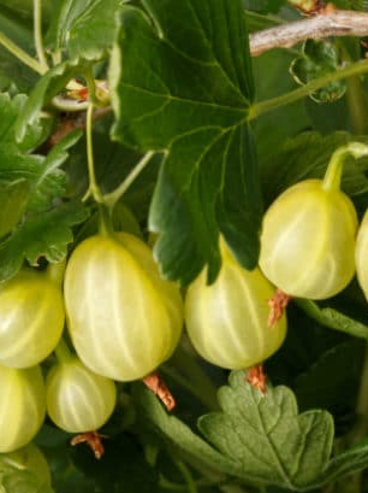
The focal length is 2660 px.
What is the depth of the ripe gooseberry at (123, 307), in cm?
40.2
